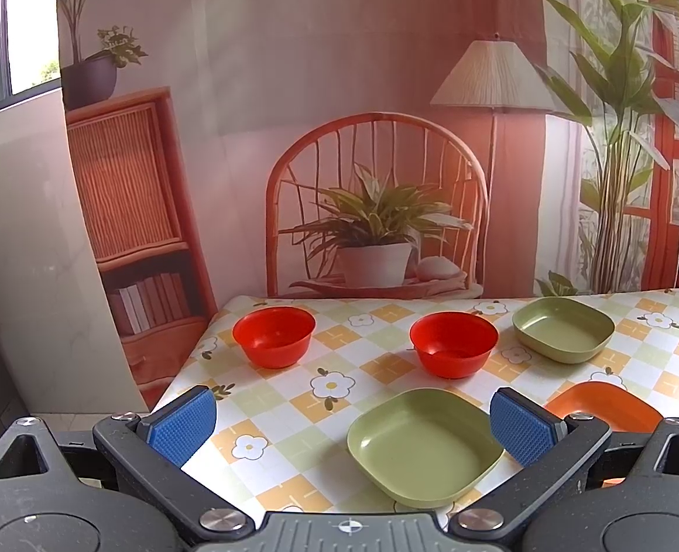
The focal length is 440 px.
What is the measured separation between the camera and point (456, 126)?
717mm

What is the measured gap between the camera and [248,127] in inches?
27.30

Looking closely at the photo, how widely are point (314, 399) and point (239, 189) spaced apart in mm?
399

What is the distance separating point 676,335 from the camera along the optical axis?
1.819 ft

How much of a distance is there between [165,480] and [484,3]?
0.80 metres

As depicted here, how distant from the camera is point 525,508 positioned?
6.0 cm

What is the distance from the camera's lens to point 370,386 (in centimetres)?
55.3

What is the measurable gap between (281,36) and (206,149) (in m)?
0.23

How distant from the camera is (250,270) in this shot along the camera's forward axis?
32.78 inches

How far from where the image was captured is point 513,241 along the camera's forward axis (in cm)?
82.5

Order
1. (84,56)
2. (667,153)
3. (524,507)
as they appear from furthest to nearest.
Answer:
(667,153) → (84,56) → (524,507)

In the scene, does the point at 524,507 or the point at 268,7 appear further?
the point at 268,7

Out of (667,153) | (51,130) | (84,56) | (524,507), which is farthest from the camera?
(51,130)

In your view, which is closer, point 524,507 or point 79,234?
point 524,507

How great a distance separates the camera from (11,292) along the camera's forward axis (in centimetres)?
106.9

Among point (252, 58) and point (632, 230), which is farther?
point (632, 230)

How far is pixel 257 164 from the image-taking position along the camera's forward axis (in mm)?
727

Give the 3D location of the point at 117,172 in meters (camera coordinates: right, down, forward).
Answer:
(-0.396, -0.185, 0.695)

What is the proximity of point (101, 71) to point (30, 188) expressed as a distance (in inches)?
22.62

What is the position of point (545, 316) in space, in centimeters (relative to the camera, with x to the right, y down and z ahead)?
(33.0, 6.5, 64.7)

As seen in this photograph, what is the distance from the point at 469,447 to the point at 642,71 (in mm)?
809

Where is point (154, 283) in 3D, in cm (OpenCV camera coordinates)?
(-36.2, 1.2, 80.4)

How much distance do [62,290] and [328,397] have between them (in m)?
0.96
